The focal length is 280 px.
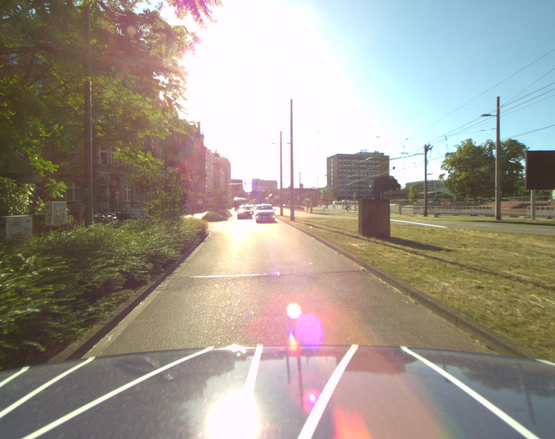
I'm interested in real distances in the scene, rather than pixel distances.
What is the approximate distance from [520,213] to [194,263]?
40699mm

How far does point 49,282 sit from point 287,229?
15.2m

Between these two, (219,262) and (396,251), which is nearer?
(219,262)

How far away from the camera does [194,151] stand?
63618 millimetres

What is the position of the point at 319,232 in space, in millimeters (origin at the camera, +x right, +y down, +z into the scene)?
(2242, 696, 15832)

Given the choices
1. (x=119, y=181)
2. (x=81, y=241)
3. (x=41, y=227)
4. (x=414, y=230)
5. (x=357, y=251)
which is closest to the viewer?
(x=81, y=241)

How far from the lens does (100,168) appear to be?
94.8 feet

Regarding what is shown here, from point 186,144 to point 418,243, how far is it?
52236 mm

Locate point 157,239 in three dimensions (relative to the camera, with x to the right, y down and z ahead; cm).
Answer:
(-319, 53, 719)

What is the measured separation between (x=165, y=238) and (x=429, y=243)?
1037 cm

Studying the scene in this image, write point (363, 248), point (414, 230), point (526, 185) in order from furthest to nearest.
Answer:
point (526, 185)
point (414, 230)
point (363, 248)

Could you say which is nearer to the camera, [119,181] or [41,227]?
[41,227]

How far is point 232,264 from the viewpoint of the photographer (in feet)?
25.4

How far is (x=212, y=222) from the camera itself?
1028 inches

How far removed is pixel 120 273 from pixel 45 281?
1.51 m

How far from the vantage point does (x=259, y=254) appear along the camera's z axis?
8.95m

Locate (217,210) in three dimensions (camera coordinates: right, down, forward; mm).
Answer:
(-7558, -1134, 34200)

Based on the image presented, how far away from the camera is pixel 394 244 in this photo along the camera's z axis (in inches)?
452

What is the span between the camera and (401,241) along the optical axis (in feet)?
41.4

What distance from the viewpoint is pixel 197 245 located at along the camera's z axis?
1062 centimetres

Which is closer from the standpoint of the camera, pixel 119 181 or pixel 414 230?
pixel 414 230

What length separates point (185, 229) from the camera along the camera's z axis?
9.45m

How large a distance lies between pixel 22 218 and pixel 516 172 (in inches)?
4060
